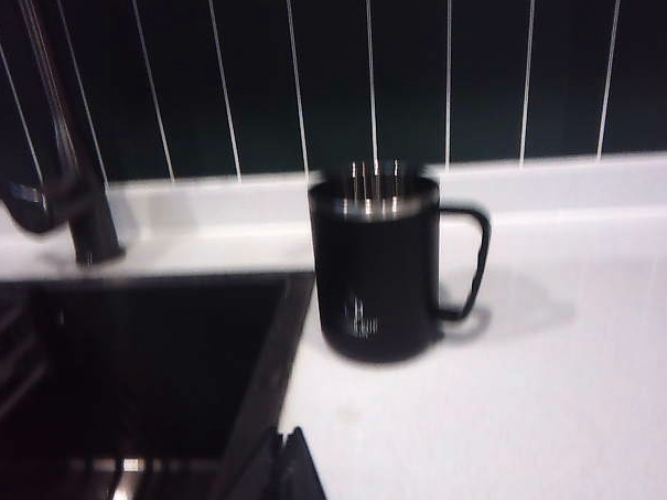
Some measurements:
the spot at pixel <416, 255> depth (from camera) = 305 mm.
distance from camera to the spot at pixel <109, 386> = 415 mm.
nearer of the spot at pixel <15, 104> and the spot at pixel <642, 320> = The spot at pixel <642, 320>.
the spot at pixel <247, 404> camera depth = 305 mm.
nearer the camera, the spot at pixel <594, 268> or the spot at pixel <639, 310> = The spot at pixel <639, 310>.
the spot at pixel <416, 255> / the spot at pixel <594, 268> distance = 213 mm.
